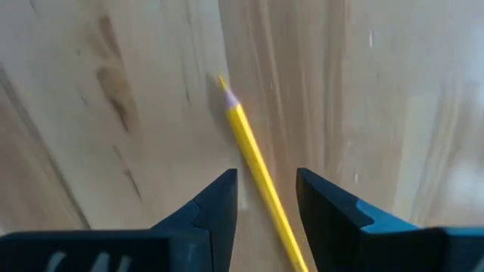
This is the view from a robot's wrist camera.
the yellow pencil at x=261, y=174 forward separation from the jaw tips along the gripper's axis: 2 centimetres
